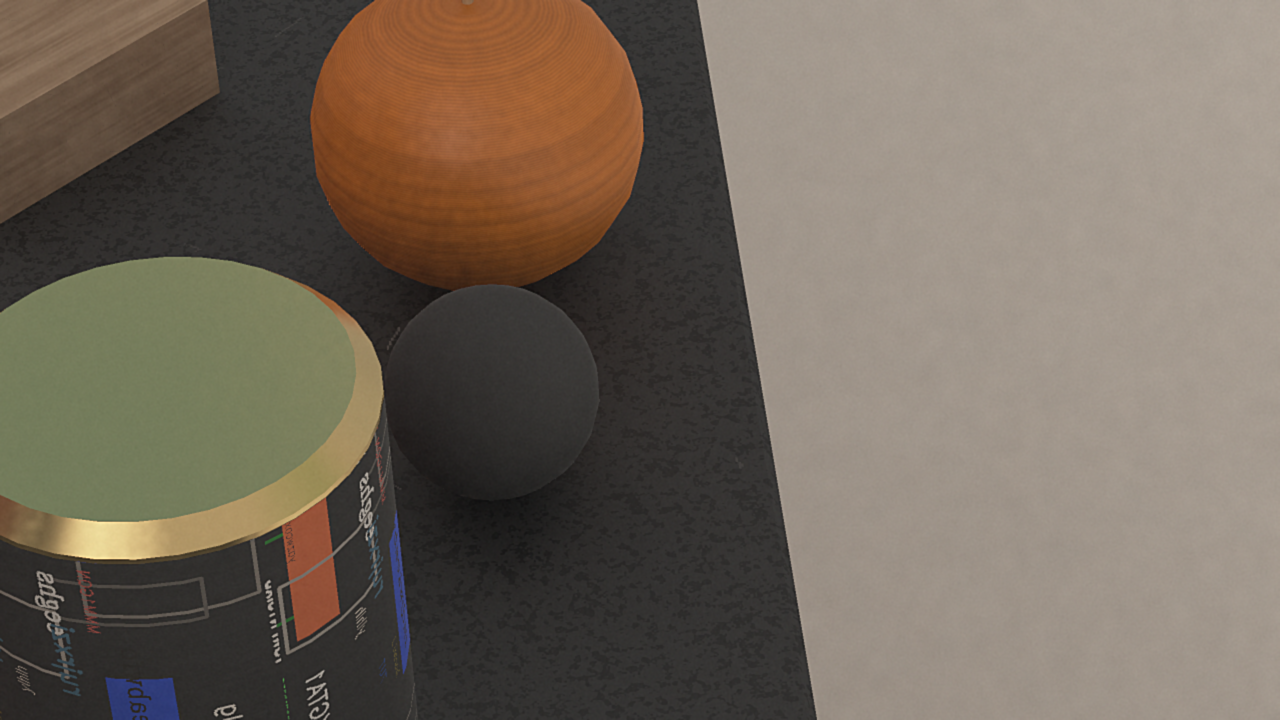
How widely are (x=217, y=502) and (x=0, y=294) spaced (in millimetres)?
235

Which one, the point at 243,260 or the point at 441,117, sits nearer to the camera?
the point at 441,117

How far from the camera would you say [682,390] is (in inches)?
28.18

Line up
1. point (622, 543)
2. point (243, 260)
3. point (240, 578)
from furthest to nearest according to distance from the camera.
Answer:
1. point (243, 260)
2. point (622, 543)
3. point (240, 578)

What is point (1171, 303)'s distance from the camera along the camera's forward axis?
71.66 inches

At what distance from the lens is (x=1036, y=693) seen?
63.06 inches

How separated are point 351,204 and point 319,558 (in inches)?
7.33

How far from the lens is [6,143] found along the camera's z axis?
75.9cm

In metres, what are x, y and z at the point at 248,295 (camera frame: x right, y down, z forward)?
(-0.065, -0.011, 0.567)

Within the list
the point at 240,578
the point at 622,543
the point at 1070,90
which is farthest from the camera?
the point at 1070,90

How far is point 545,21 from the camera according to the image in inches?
28.01

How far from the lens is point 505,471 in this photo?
2.196ft

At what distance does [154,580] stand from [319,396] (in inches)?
1.62

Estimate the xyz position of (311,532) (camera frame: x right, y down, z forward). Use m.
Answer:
(-0.051, 0.027, 0.537)

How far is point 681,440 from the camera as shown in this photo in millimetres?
704

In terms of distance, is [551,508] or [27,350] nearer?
[27,350]

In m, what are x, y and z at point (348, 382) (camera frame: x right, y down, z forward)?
(-0.047, 0.004, 0.549)

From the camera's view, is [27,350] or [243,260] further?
[243,260]

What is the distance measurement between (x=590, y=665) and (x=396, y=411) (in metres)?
0.064

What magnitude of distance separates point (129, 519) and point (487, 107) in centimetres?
19.5

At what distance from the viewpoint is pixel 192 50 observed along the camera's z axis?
0.791 meters

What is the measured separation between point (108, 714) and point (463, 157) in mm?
187

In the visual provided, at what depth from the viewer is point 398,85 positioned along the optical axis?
0.703m
